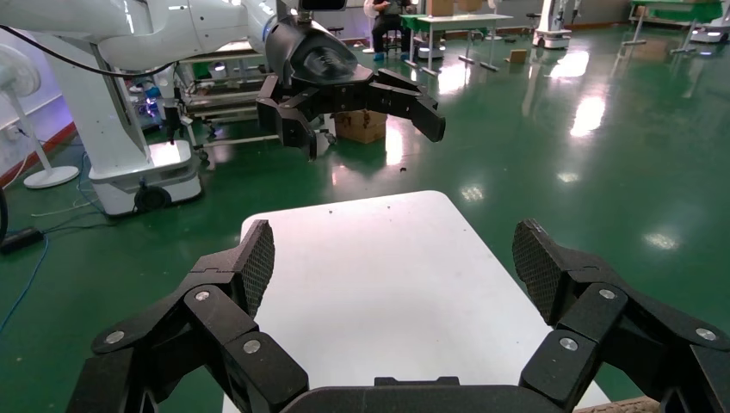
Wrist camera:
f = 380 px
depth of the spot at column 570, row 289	11 cm.
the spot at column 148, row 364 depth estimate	9 cm.
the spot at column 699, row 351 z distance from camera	8 cm.
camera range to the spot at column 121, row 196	194 cm.
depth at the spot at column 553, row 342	8 cm.
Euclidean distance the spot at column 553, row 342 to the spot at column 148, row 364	9 cm.
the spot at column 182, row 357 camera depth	10 cm.
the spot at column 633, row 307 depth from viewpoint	10 cm.
